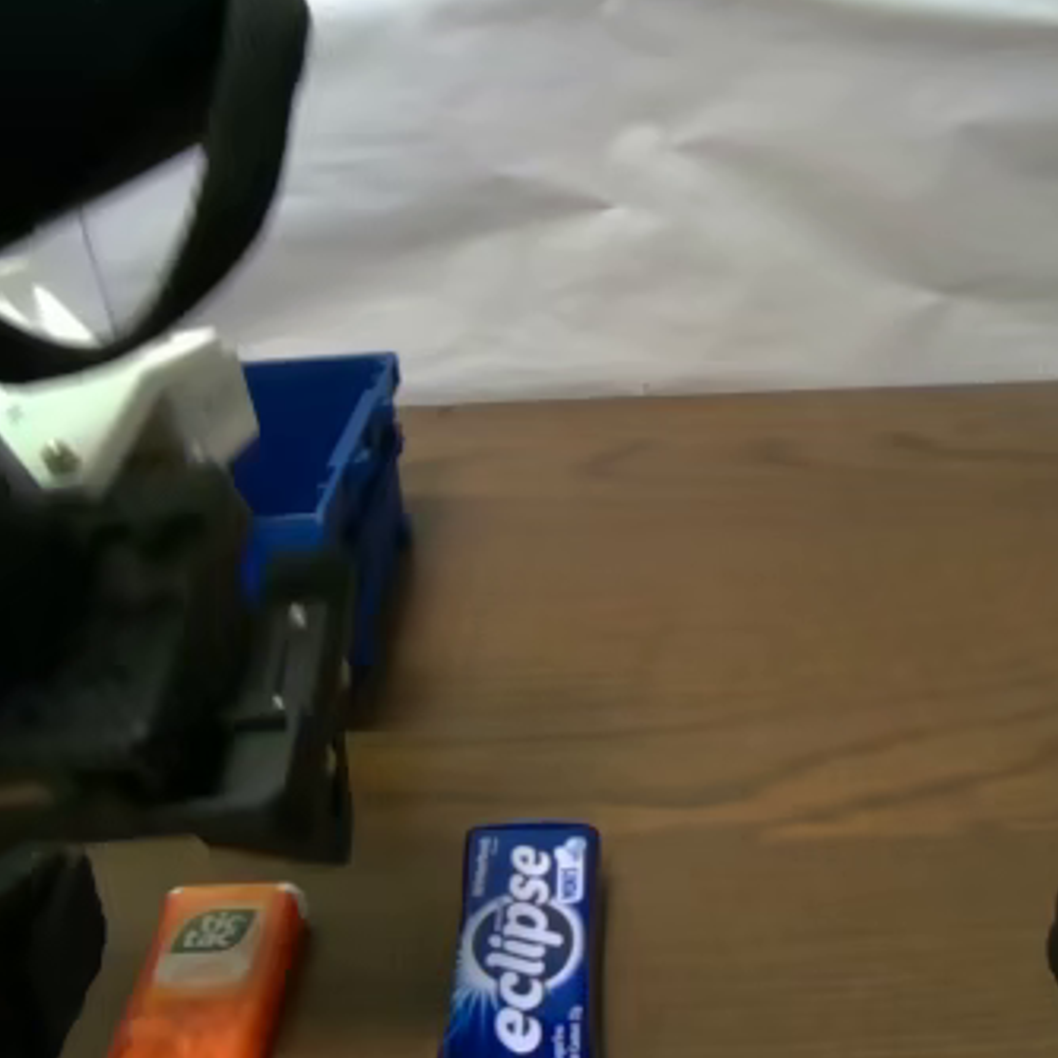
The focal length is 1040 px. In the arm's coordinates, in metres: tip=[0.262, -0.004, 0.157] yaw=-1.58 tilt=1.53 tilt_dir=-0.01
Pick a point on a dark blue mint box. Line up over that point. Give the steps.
Dark blue mint box: at (521, 1043)
Spot straight below the gripper: below the image
Gap right in the image ≈ -0.025 m
Gap up in the image ≈ 0.077 m
Image right, in the arm's axes = (cos(yaw), sin(yaw)) = (cos(-1.58), sin(-1.58)) = (-0.009, -1.000)
Image up, in the arm's axes = (-sin(yaw), cos(yaw)) = (1.000, -0.009)
Move = gap right * image right + gap up * image up = -0.025 * (-0.009, -1.000) + 0.077 * (1.000, -0.009) = (0.077, 0.024) m
New position = tip + move = (0.262, -0.004) + (0.077, 0.024) = (0.339, 0.020) m
Distance to move = sqrt(0.077^2 + 0.024^2) = 0.081 m
Lined up before the move (within 0.02 m)? 0.081 >= 0.02, so no
